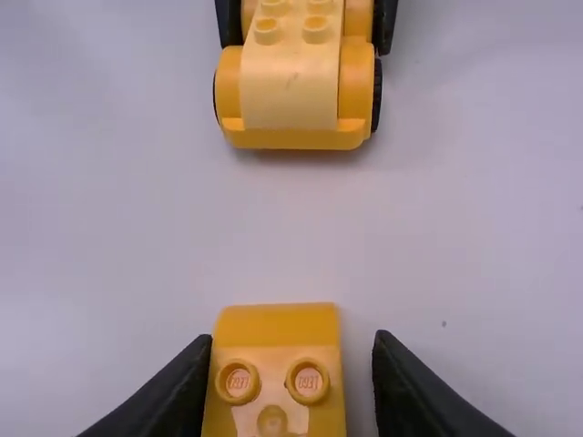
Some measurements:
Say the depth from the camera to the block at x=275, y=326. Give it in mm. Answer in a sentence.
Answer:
The block at x=275, y=326 sits 91 mm from the camera.
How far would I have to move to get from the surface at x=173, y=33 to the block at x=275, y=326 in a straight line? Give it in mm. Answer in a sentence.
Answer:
A string stretched from the surface at x=173, y=33 to the block at x=275, y=326 would measure 184 mm.
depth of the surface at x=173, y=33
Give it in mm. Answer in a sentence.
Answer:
From the viewpoint of this photo, the surface at x=173, y=33 is 201 mm away.
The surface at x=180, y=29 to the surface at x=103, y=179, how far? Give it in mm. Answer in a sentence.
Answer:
A straight line from the surface at x=180, y=29 to the surface at x=103, y=179 would be 107 mm long.
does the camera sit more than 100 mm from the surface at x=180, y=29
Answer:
Yes.
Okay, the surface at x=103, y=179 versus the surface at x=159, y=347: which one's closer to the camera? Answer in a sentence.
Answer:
Of the surface at x=103, y=179 and the surface at x=159, y=347, the one in front from the camera's view is the surface at x=159, y=347.
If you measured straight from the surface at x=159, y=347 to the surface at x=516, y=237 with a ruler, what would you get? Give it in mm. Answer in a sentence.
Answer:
The vector from the surface at x=159, y=347 to the surface at x=516, y=237 has a length of 120 mm.
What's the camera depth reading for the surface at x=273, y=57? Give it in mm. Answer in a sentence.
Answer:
The surface at x=273, y=57 lies at roughly 116 mm from the camera.
